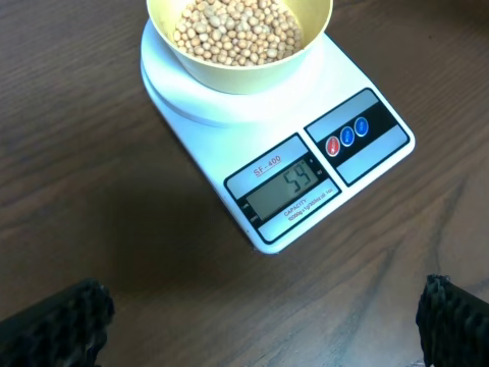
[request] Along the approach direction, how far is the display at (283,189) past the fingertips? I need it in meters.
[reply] Around 0.14 meters
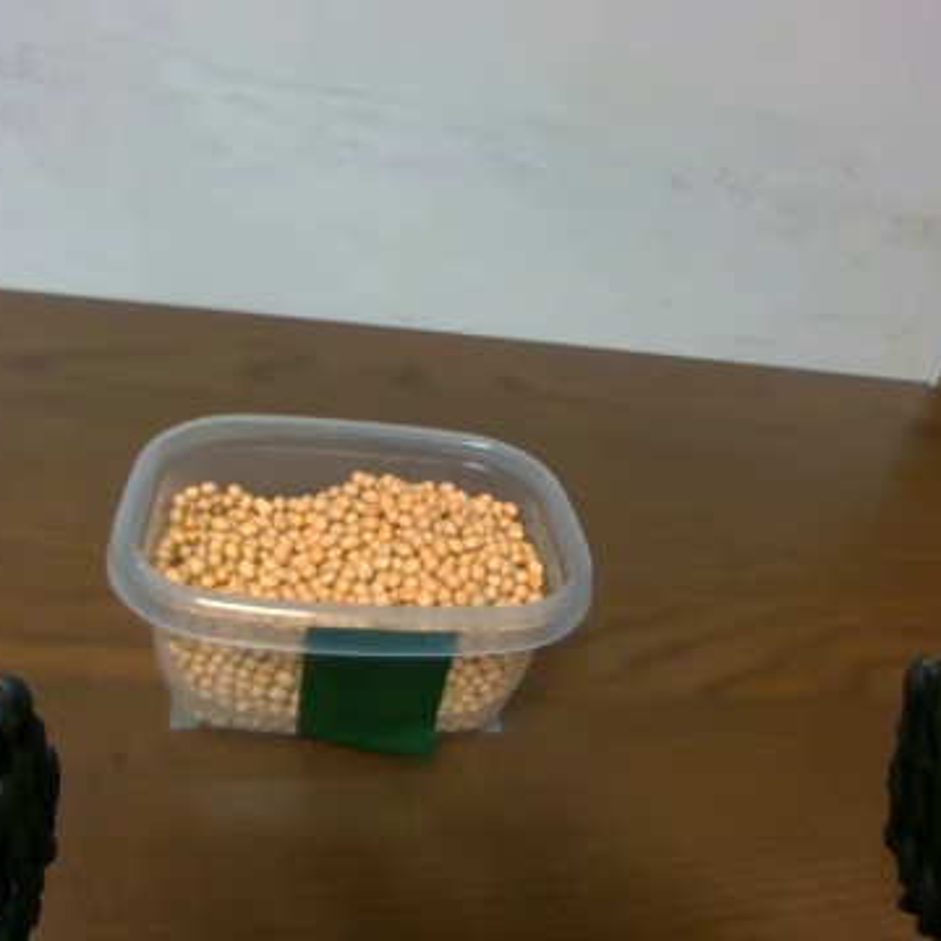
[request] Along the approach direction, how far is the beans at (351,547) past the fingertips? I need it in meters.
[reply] Around 0.20 meters
